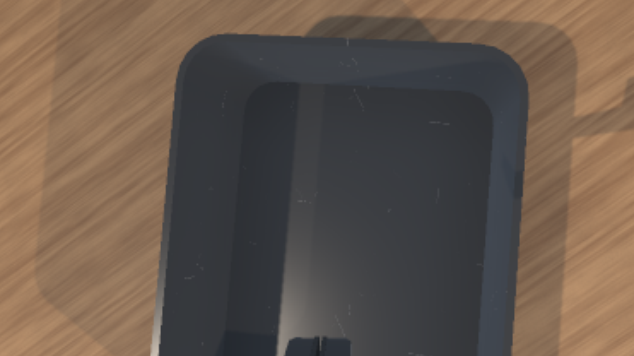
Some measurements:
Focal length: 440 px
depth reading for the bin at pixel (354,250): 0.238 m
